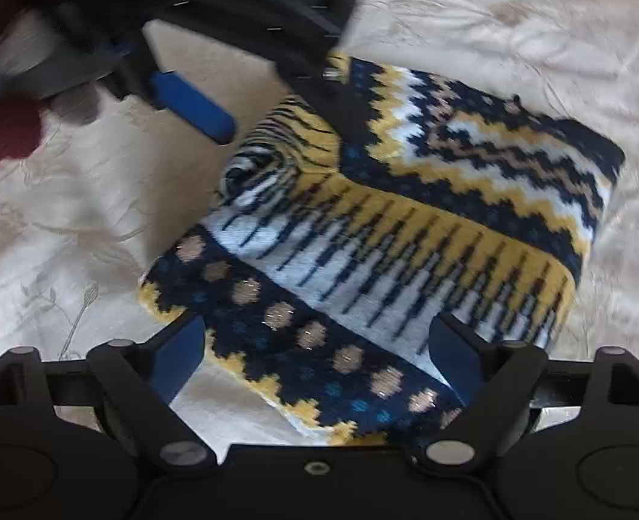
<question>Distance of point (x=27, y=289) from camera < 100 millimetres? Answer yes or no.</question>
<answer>No.</answer>
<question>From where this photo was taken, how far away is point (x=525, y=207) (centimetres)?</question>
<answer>23.9 centimetres.</answer>
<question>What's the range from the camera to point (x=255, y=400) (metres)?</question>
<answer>0.221 metres.</answer>
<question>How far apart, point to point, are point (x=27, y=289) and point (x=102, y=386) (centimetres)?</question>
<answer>22.4 centimetres.</answer>
